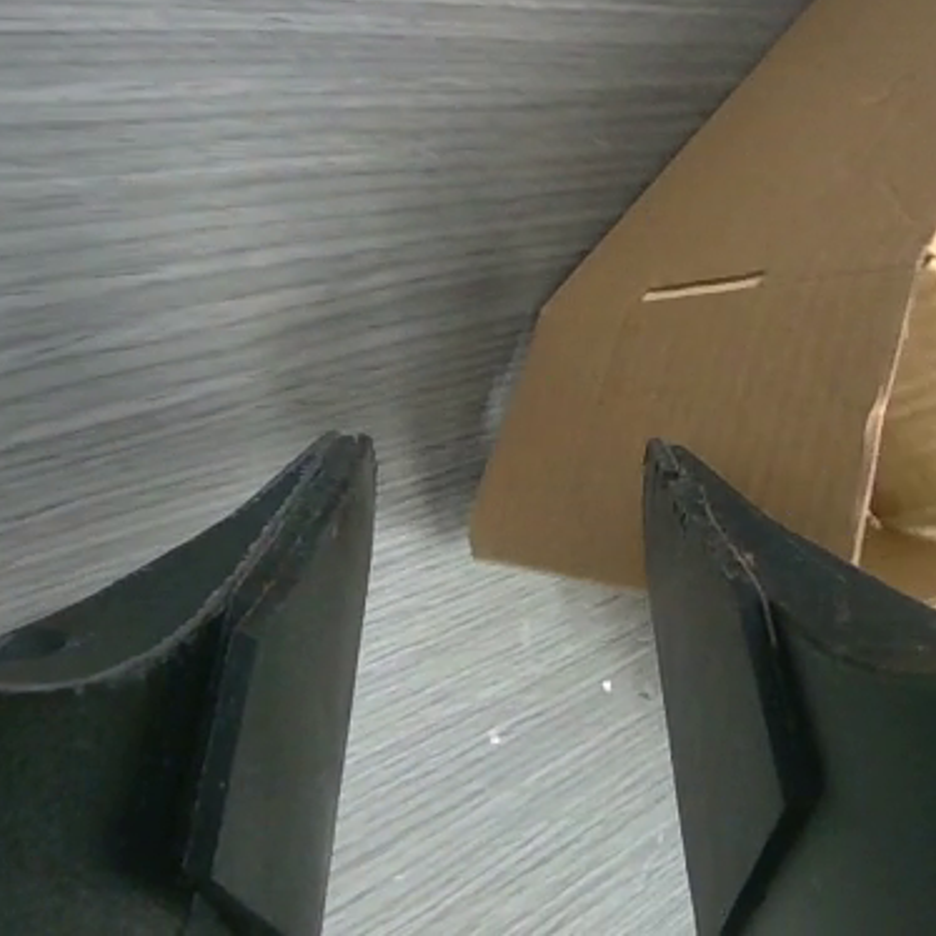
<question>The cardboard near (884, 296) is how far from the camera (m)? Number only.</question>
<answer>0.141</answer>
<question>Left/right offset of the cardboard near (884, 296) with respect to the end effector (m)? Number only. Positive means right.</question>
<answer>+0.055</answer>
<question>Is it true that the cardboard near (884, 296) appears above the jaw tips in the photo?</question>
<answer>yes</answer>
